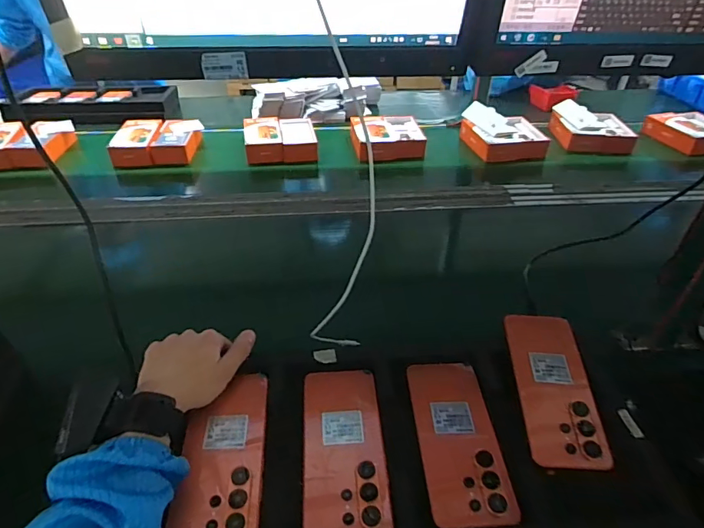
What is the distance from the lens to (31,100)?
1445 millimetres

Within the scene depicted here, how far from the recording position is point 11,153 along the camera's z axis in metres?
1.171

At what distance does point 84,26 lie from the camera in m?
0.381

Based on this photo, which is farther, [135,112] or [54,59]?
[54,59]

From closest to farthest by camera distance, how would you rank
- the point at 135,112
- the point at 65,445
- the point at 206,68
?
the point at 65,445
the point at 206,68
the point at 135,112

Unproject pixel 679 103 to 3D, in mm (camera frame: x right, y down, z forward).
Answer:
(1053, -517, 1447)

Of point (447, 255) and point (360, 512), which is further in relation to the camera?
point (447, 255)

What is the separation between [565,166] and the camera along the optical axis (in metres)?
1.310

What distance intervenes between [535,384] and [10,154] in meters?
1.348

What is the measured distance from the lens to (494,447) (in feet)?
1.385

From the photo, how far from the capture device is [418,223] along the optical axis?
1722mm

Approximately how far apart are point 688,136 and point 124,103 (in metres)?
1.643

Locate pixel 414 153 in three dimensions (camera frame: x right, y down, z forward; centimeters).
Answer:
(17.5, -30.9, 126.5)

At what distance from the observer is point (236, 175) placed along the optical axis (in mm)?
1252

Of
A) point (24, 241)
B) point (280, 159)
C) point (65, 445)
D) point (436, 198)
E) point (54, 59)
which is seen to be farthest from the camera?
point (24, 241)

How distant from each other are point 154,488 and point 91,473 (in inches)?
1.89

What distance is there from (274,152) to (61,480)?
1.004 metres

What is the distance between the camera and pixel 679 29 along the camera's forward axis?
0.431 m

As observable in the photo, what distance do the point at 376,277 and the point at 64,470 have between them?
5.380ft

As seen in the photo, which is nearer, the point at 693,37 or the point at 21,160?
the point at 693,37

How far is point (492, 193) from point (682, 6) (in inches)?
24.67

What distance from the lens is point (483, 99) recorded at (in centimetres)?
139.5

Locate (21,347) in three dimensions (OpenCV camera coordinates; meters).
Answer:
(-1.464, 0.369, 2.003)
